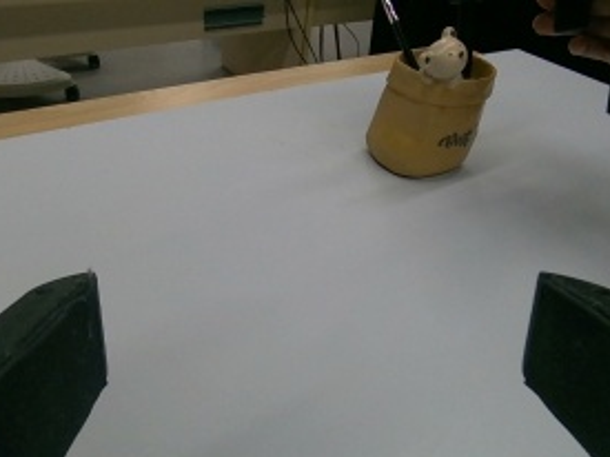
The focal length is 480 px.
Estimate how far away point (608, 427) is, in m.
0.077
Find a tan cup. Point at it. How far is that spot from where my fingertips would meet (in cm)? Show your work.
Where the fingertips would meet: at (305, 297), depth ≈ 11.4 cm
Tan cup: at (429, 112), depth ≈ 34.2 cm
Forward = object depth - fingertip depth = 34.2 - 11.4 = 22.8 cm
Right of the fingertips ≈ 10.8 cm
Down from the fingertips ≈ -11.7 cm
Distance = sqrt(forward^2 + right^2 + down^2) = sqrt(22.8^2 + 10.8^2 + (-11.7)^2) = 27.8 cm
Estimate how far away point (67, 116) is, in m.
0.462
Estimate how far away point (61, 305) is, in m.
0.079
